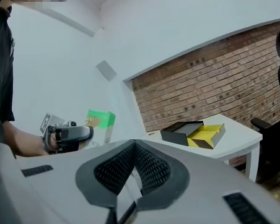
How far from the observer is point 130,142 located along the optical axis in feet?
0.357

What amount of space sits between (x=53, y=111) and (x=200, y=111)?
4.084ft

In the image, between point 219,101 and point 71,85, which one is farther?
point 219,101

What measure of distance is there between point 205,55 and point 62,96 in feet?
4.462

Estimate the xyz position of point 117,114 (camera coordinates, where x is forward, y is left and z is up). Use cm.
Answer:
(99.8, 24.4, -2.6)

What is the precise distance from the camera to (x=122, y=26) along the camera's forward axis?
90.4cm

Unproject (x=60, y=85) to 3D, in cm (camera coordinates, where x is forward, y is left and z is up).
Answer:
(56.1, 61.1, 18.4)

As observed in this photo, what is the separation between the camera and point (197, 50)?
2.481 ft

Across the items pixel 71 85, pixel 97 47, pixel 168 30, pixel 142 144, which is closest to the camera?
pixel 142 144

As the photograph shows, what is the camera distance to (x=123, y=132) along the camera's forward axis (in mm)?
984

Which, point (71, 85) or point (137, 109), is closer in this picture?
point (71, 85)

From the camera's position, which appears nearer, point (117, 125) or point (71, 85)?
point (71, 85)

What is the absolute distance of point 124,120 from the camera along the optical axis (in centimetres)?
97.9

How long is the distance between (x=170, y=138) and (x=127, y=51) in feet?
3.282

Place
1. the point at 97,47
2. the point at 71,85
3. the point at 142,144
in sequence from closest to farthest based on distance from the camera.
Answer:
the point at 142,144 < the point at 71,85 < the point at 97,47

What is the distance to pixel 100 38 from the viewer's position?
0.903 m

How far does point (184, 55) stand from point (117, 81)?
2.631 ft

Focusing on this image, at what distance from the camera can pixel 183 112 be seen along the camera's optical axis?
3.055 ft

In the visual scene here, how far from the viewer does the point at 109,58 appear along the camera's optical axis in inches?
37.10

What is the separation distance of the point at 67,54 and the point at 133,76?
2.352 feet

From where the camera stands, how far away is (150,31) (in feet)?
2.585

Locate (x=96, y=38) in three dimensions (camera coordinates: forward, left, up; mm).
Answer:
(905, 565, 939)

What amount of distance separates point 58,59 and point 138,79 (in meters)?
0.874
